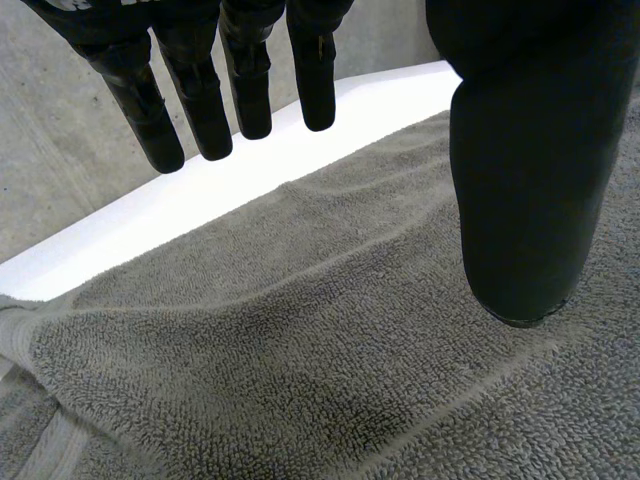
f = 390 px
What depth would a depth sensor at the camera report for pixel (411,39) (millimeters)? Just the number.
1167

Pixel (198,157) or pixel (113,208), which one's closer?
pixel (113,208)

Checking: how far is pixel (26,116) from my camera right now (millimeters)? Just the number.
562

Do you think pixel (46,139) or pixel (417,32) is closer to the camera?
pixel (46,139)

the depth at pixel (270,45) (millimeters)? Just the number.
845

What is the Euclidean distance between pixel (417,32) and pixel (270,45) (millimeters)? Just the number.
561

Please give distance of pixel (26,116) from pixel (113,208). Measure in millimeters. Just the number.
170

